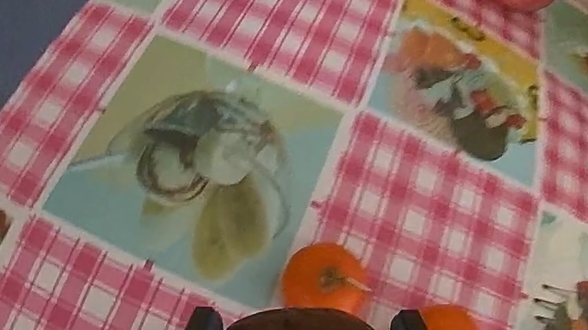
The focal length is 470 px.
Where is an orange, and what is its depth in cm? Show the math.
Location: (324, 276)
Opposite edges: (284, 271), (365, 281)
Size in the image = √((365 − 284)² + (281 − 271)²) = 82 px
Physical size ≈ 3.3 cm
Distance = focal length × physical size ÷ size in the image = 470 × 3.3 ÷ 82 = 18.9 cm
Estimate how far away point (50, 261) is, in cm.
18.5
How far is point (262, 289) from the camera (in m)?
0.205
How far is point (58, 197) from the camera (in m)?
0.197
